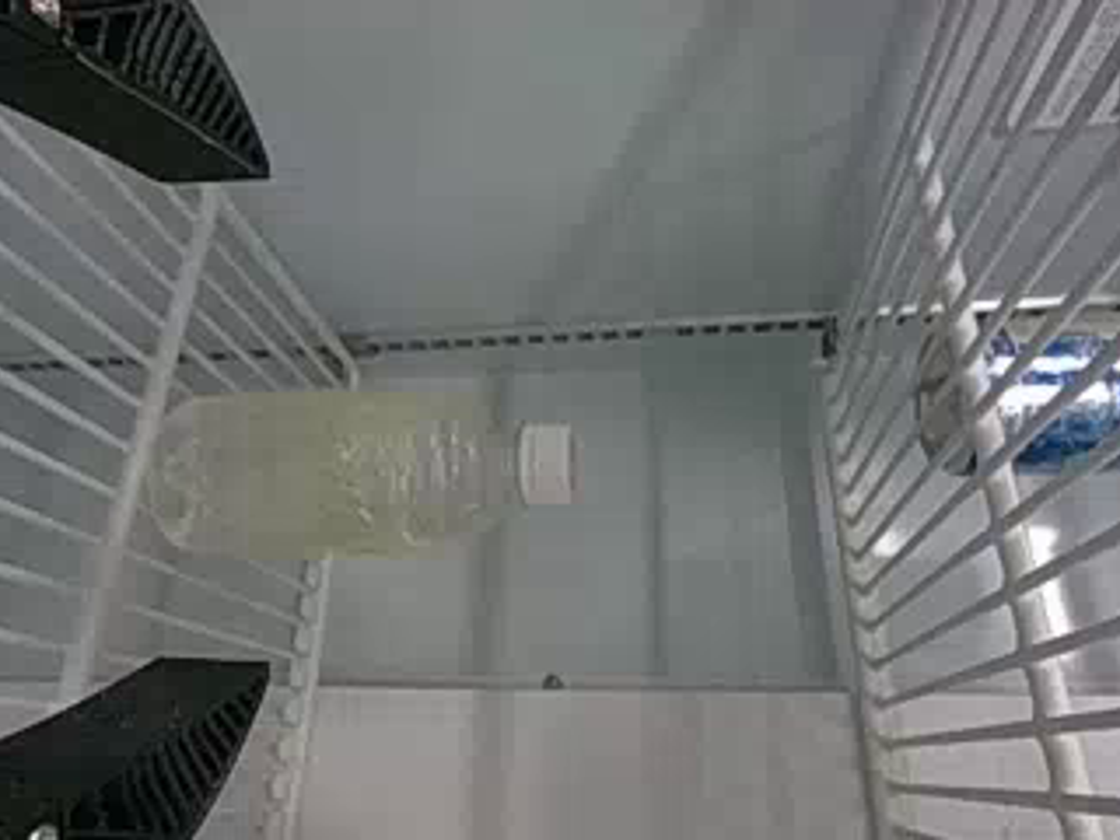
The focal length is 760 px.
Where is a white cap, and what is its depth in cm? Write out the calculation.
Location: (544, 467)
Endpoints: (546, 425), (546, 502)
Size in the image = 502 - 425 = 77 px
Real size: about 2.7 cm
Depth = focal length * real size / size in the image = 760 * 2.7 / 77 = 26.6 cm
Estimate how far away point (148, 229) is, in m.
0.36
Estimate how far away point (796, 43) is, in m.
0.26
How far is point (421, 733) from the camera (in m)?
0.38
